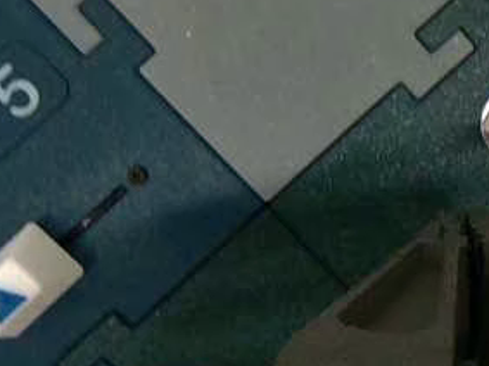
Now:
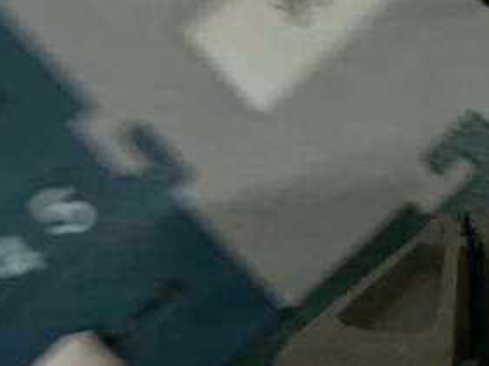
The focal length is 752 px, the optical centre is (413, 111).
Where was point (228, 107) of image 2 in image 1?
out of view
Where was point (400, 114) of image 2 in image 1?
out of view
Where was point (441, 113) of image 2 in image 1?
out of view
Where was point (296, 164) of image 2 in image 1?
[271, 40]
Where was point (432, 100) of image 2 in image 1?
out of view
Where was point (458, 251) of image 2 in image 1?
on the gripper
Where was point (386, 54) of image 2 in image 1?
out of view
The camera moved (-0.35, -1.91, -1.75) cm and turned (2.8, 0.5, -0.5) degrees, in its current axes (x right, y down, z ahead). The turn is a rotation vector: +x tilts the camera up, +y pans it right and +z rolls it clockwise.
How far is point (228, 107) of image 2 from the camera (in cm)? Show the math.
Same point in image 1: out of view, so can't triangulate
Estimated depth: about 16.5 cm
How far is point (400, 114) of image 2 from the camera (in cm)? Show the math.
Same point in image 1: out of view, so can't triangulate
Estimated depth: about 17.0 cm
